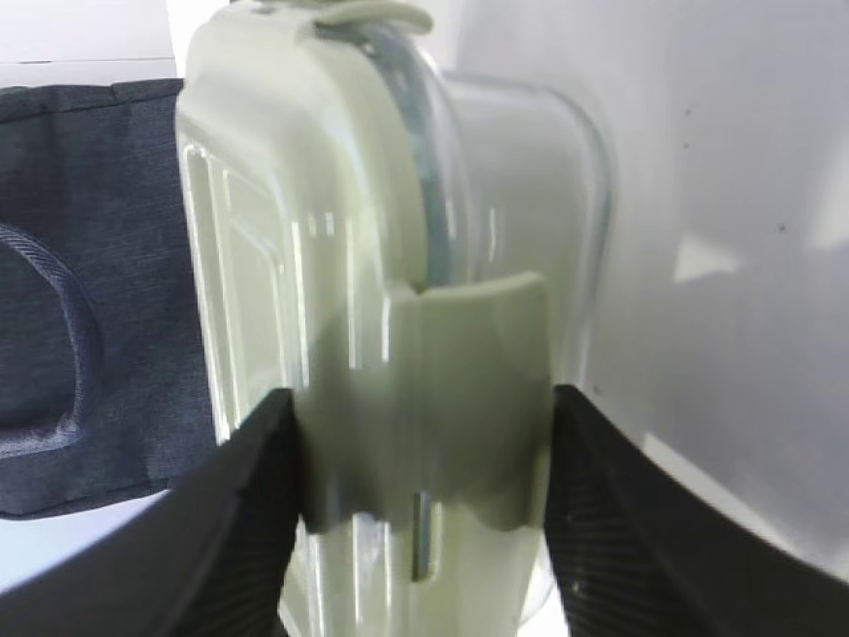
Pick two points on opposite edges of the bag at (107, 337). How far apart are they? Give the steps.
True span ≈ 22.8 cm
Edges: (107, 88), (107, 503)
Apparent span = 503 − 88 = 415 px
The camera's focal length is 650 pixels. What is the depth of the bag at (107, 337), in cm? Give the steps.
Depth = focal length × true span / apparent span = 650 × 22.8 / 415 = 35.7 cm
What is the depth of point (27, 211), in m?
0.34
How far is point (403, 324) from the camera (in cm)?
8.1
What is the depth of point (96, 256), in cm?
34.3
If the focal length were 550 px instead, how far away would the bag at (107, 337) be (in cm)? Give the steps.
Depth = focal length × true span / apparent span = 550 × 22.8 / 415 = 30.2 cm
